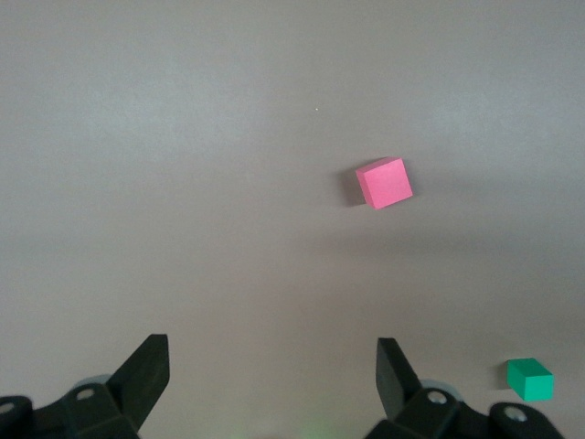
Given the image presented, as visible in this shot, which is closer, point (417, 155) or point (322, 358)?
point (417, 155)

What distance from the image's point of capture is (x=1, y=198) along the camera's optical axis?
0.567 metres

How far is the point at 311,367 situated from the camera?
64.7cm

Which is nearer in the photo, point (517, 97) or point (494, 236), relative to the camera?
point (517, 97)

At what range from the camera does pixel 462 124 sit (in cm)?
55.9

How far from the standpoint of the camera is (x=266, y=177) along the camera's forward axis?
0.570 meters

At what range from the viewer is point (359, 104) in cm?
54.8

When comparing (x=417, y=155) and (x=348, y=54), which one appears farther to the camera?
(x=417, y=155)

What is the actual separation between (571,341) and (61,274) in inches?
36.17

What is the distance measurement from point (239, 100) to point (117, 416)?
51.4 centimetres

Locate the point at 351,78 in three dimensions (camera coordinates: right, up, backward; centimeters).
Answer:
(8.6, 22.2, -53.9)

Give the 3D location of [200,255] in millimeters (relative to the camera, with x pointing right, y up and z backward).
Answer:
(-159, -54, -596)

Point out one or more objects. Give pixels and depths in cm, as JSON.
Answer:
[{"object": "red cube", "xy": [384, 183], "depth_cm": 51.7}, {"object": "green cube", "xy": [530, 379], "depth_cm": 60.7}]

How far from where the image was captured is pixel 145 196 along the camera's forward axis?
0.572 m

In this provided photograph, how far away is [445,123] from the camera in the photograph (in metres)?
0.558

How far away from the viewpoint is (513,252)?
0.608 meters

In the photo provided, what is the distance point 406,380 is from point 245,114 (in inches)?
19.57

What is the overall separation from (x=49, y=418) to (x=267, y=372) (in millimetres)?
588
